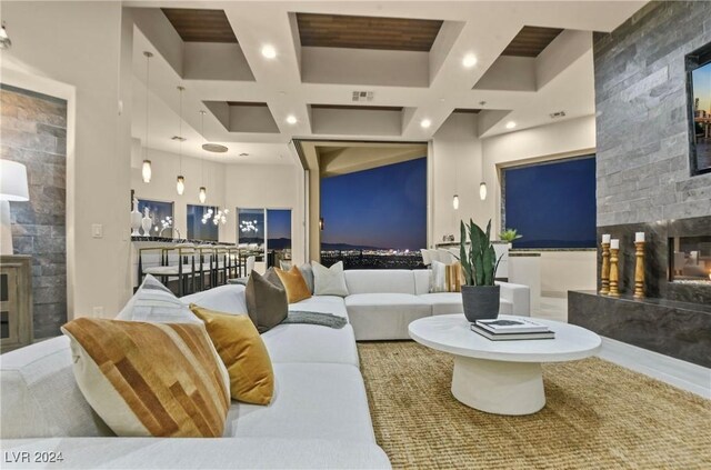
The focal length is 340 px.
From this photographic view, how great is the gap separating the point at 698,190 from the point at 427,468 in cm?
318

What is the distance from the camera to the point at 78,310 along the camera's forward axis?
9.68 ft

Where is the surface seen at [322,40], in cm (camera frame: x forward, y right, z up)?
(429, -41, 242)

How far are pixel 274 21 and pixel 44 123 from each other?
2246 millimetres

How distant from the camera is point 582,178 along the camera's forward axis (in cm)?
653

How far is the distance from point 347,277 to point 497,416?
2.41 m

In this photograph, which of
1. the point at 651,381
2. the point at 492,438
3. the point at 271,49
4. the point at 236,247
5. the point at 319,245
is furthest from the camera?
the point at 319,245

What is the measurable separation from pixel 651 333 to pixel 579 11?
302 centimetres

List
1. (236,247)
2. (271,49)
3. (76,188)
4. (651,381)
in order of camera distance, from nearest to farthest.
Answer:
(651,381), (76,188), (271,49), (236,247)

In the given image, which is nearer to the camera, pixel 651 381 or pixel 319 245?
pixel 651 381

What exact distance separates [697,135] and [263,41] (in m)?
4.04

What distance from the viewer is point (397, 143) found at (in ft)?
23.3

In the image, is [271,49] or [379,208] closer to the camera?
[271,49]

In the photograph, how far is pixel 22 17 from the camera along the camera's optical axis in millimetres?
2797

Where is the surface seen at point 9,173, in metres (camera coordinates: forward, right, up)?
(2.61, -2.62, 0.46)

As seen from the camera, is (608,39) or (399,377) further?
(608,39)

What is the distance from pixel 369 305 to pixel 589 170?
553 cm

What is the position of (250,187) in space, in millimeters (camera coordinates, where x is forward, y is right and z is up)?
(9664, -2944, 1339)

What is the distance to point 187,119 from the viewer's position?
19.1 feet

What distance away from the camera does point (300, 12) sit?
140 inches

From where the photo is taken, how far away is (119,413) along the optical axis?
0.73 meters

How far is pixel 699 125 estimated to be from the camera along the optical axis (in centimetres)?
286

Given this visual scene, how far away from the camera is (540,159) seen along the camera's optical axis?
644cm
